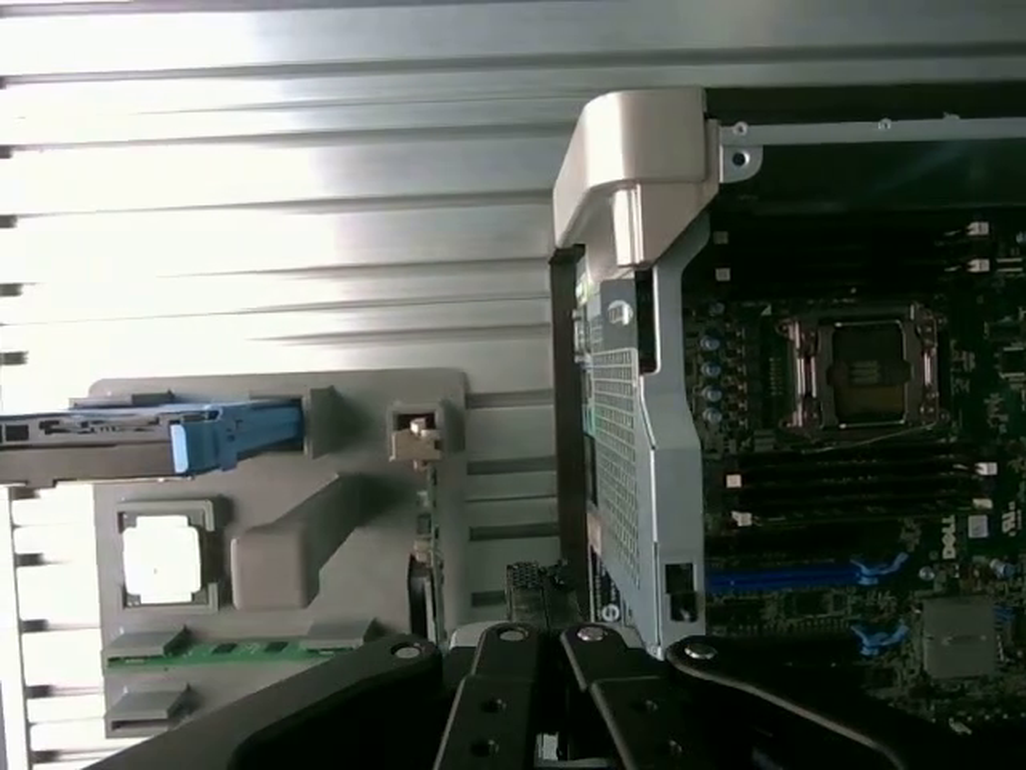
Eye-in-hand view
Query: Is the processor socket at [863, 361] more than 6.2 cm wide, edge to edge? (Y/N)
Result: Y
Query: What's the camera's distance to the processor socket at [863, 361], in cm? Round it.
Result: 36 cm
